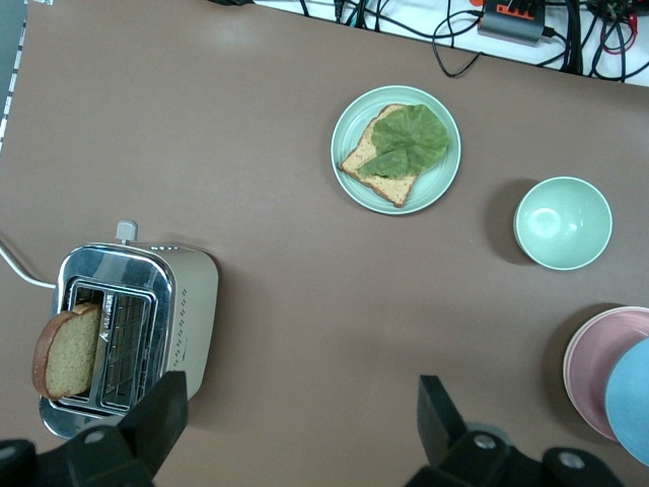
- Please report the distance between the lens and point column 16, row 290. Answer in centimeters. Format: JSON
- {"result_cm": 66.7}
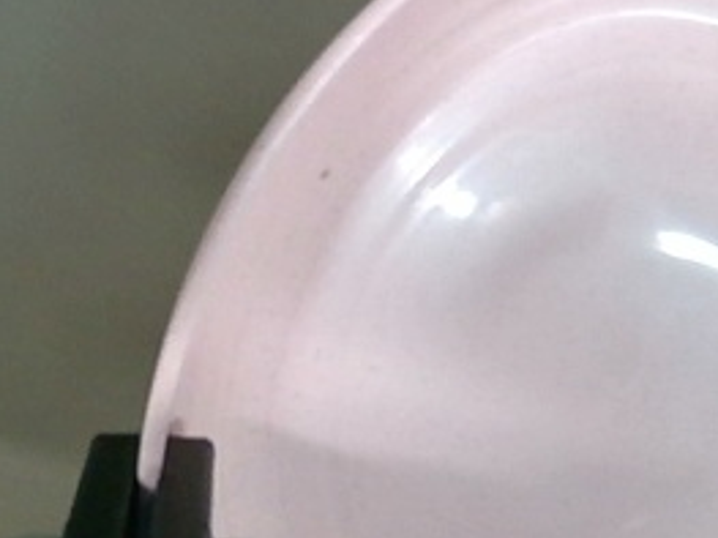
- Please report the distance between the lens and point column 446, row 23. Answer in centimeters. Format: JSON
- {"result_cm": 15.8}
